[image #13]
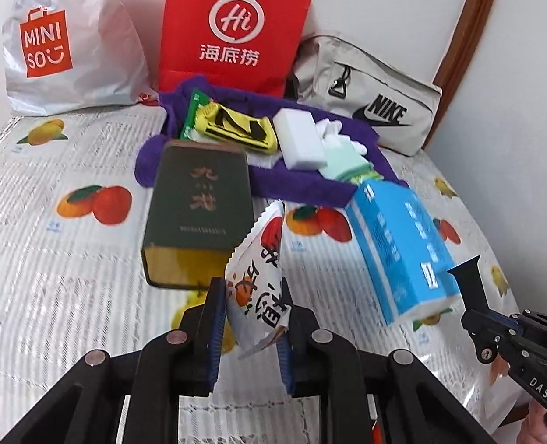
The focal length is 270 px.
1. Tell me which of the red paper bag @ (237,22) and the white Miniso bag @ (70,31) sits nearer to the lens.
The white Miniso bag.
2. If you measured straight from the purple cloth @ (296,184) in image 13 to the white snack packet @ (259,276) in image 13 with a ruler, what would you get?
Approximately 21.3cm.
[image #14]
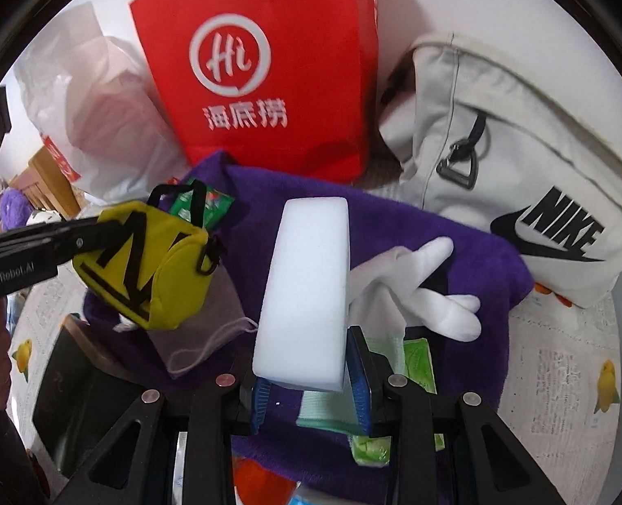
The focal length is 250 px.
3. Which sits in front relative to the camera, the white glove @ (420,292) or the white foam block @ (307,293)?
The white foam block.
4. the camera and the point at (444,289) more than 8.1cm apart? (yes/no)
Yes.
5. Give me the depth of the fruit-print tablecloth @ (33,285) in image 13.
Approximately 15.4cm.
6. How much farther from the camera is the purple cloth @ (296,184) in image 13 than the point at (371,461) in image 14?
19.6cm.
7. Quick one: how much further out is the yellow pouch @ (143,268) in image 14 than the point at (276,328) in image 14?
Approximately 5.1cm.
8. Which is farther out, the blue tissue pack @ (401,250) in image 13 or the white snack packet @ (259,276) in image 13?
The blue tissue pack.
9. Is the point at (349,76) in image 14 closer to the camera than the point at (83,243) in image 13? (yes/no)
Yes.
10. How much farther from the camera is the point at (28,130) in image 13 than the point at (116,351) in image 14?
12.2cm.
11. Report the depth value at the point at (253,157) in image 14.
Approximately 25.4cm.
